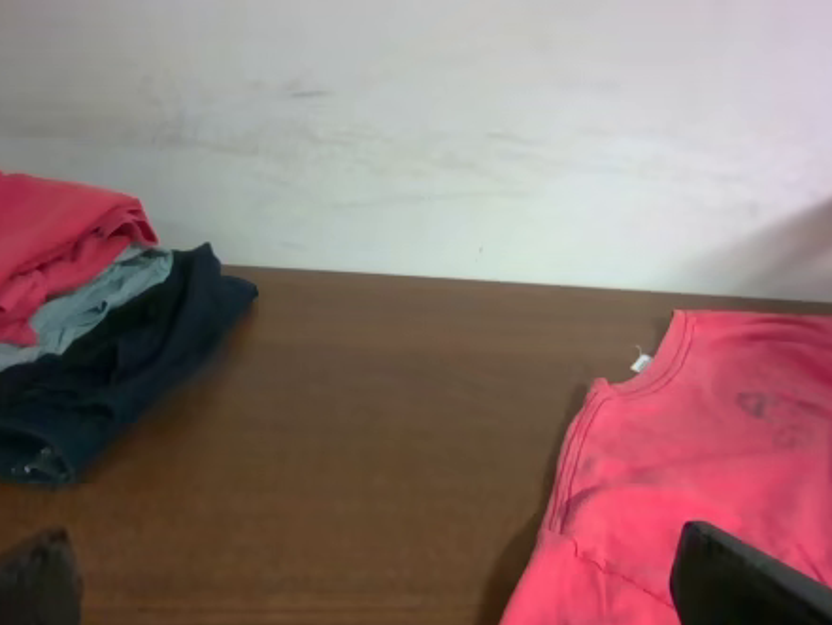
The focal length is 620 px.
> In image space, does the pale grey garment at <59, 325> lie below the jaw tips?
no
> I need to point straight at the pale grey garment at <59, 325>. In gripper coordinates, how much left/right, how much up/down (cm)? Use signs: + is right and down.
(-20.8, 9.2)
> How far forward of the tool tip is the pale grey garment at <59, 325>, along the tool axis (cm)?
28.6
